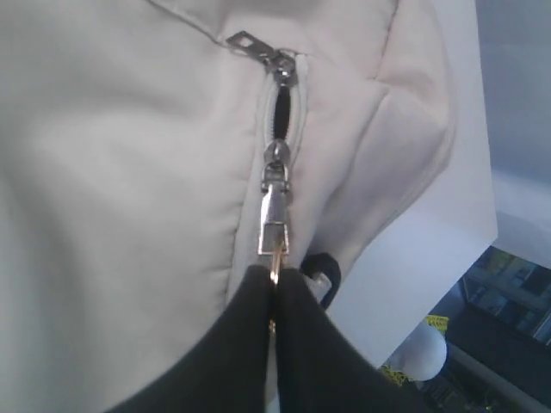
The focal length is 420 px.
Checking: how far is the spot at pixel (461, 21) from my camera right now in centimeters?
41.4 cm.
How far does the camera sit from the spot at pixel (478, 305) in centimeters?
206.3 cm.
I'd like to know which is nearer the camera: the spot at pixel (459, 88) or the spot at pixel (328, 340).
The spot at pixel (328, 340).
Can you tell if the spot at pixel (21, 45) is more than 30 cm away from the camera?
Nope.
Taking depth into account, what's the distance between the spot at pixel (149, 38) and the spot at pixel (21, 45) in centimeters?
4.6 cm.
Of the two, the spot at pixel (343, 310) and the spot at pixel (149, 38), which one is farther back?
The spot at pixel (343, 310).
In the actual world, the spot at pixel (459, 88) is how far from the spot at pixel (461, 21) in centimeters?
6.5 cm.
